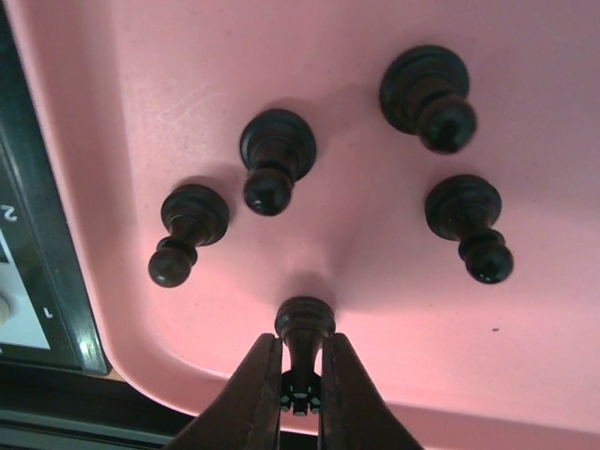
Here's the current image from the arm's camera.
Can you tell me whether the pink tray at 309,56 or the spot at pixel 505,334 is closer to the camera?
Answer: pink tray at 309,56
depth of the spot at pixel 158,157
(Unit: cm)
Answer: 8.0
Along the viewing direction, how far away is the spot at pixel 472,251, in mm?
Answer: 67
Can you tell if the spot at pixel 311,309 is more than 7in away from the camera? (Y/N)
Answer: N
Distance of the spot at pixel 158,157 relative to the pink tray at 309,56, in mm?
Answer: 39
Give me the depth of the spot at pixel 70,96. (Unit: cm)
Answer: 6.7
